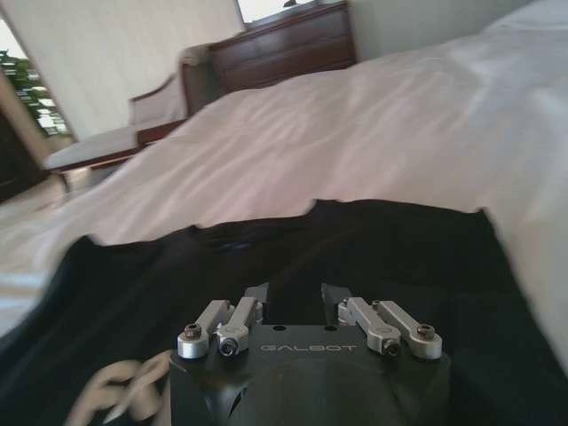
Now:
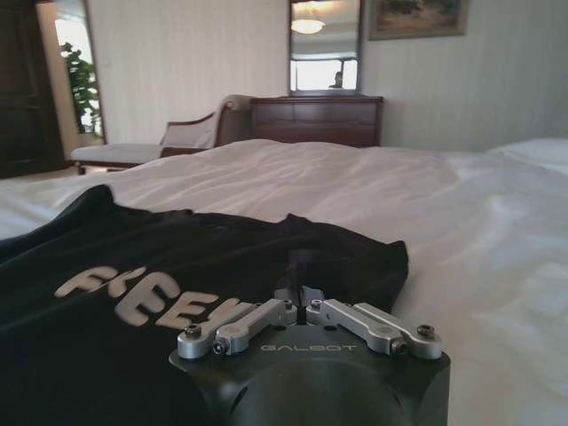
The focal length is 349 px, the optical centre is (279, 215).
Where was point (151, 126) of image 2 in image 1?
[114, 109]
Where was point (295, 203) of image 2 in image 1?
[310, 174]
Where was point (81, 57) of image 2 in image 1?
[10, 54]
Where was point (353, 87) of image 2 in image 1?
[309, 0]
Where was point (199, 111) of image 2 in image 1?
[157, 77]
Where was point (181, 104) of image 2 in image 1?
[136, 75]
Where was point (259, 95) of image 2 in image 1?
[214, 40]
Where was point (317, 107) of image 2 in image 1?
[279, 34]
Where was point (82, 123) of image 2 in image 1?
[42, 127]
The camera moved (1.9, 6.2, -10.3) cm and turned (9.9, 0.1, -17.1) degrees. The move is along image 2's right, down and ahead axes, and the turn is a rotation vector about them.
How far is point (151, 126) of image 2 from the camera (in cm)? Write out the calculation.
Match in image 1: (114, 109)
Lens distortion: small
Corrected for the turn = (114, 109) rotated by (-9.9, -0.1, 17.1) degrees = (149, 130)
Disparity in y = 130 − 126 = 4 px, too small to triangulate
Depth ≈ 404.4 cm
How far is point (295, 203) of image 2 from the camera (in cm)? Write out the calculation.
Match in image 1: (310, 174)
Lens distortion: small
Corrected for the turn = (310, 174) rotated by (-9.9, -0.1, 17.1) degrees = (311, 244)
Disparity in y = 244 − 203 = 41 px
Pixels from centre = 244 − 215 = 29 px
Depth = (focal length × move down − pixels from centre × move ahead) / disparity = (349 × 6.2 − 29 × (-10.3)) / 41 = (2163.8 − (-298.7)) / 41 = 2462.5 / 41 = 60.1 cm
